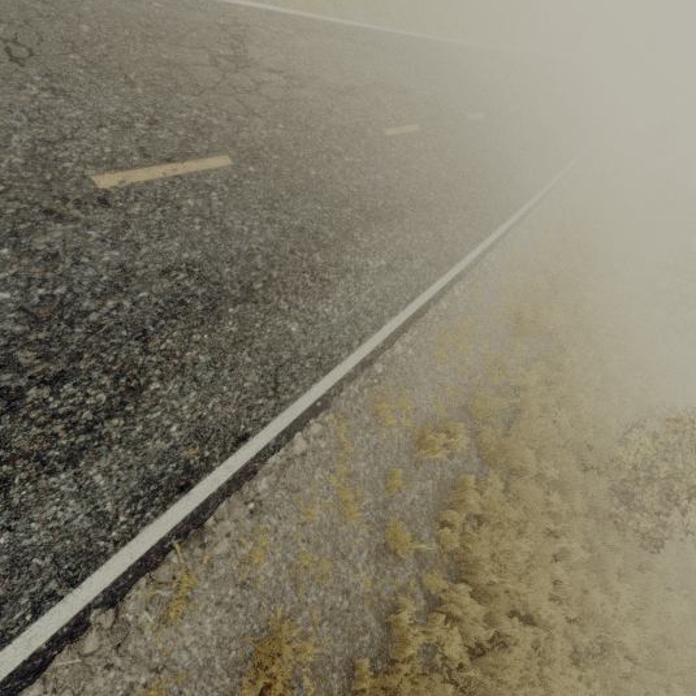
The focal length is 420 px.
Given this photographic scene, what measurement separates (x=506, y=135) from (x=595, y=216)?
6858mm

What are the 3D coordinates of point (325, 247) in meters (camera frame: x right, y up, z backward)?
(-0.40, 1.68, -7.11)

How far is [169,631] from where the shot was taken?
368 centimetres

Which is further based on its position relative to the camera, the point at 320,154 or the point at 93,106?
the point at 320,154

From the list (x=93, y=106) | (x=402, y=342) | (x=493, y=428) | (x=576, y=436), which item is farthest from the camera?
(x=576, y=436)

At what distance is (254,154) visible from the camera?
22.7ft

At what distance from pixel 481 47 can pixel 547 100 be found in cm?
626

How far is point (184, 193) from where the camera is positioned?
5.64m

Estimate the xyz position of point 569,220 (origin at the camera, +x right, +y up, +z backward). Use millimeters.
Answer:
(8978, 5165, -17903)

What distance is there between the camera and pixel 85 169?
4.85 meters

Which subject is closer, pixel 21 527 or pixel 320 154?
pixel 21 527

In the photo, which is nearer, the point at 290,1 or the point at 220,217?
the point at 220,217

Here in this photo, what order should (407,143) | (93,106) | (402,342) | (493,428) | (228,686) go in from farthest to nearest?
1. (407,143)
2. (493,428)
3. (402,342)
4. (93,106)
5. (228,686)

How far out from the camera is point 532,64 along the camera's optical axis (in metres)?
27.6

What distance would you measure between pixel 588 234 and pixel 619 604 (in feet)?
45.3

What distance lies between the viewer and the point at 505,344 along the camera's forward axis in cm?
1024

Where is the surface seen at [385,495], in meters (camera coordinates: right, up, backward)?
(0.53, -2.13, -5.96)

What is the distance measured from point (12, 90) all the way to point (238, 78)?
3902 millimetres

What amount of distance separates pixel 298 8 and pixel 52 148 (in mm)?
8985

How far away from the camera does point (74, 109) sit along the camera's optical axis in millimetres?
5123

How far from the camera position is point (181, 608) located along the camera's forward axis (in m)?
3.69

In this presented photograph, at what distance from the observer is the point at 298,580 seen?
4632mm
